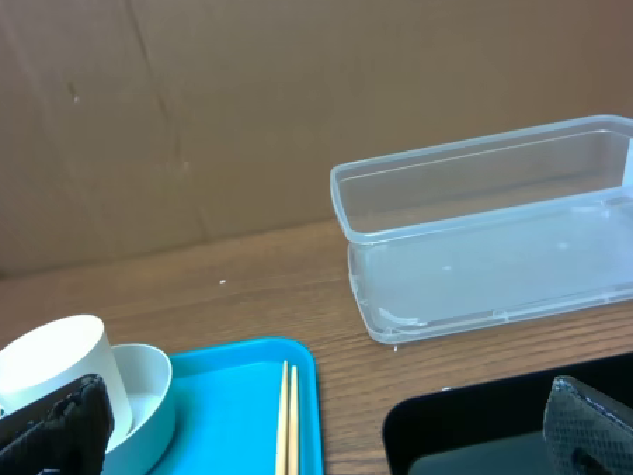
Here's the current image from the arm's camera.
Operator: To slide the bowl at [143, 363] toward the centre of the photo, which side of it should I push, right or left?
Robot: left
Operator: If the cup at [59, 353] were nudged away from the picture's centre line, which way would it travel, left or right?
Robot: left
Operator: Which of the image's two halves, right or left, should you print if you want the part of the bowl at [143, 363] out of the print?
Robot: right
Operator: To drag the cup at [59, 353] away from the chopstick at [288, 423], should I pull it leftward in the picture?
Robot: yes
